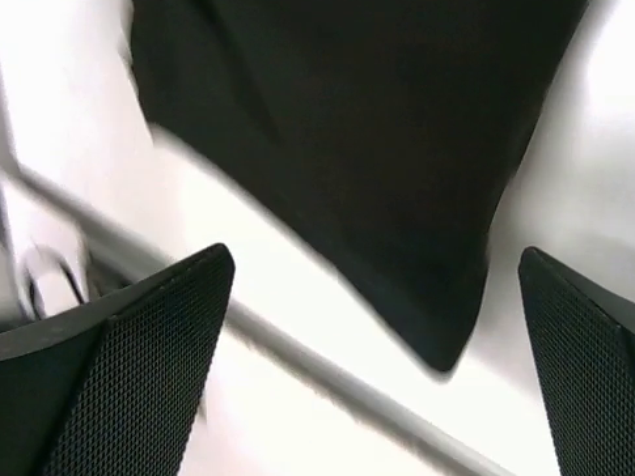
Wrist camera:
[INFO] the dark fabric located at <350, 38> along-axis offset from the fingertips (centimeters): 15.4
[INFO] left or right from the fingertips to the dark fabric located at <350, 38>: left
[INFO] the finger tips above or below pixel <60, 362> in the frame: above
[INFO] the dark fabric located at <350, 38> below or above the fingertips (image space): above
